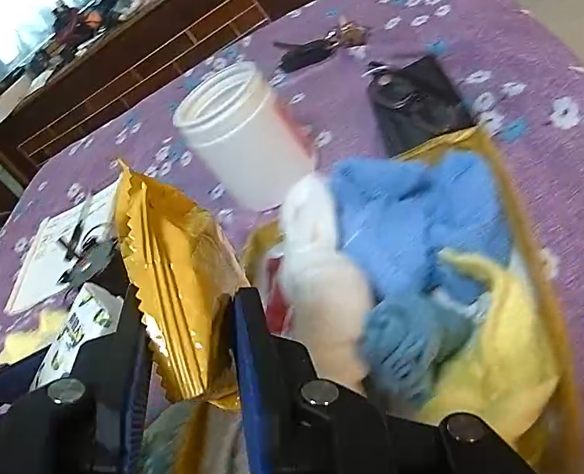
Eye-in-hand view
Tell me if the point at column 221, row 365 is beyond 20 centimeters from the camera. No.
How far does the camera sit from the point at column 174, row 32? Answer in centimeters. Its depth is about 122.4 centimeters.
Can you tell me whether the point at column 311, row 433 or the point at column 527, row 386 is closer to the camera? The point at column 311, row 433 is closest.
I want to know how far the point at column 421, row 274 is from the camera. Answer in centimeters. 24.2 centimeters.
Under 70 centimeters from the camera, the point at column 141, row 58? No.
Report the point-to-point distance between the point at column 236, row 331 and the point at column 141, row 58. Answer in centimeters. Best guess: 134.1 centimeters.
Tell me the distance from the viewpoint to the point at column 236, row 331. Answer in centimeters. About 10.9 centimeters from the camera.
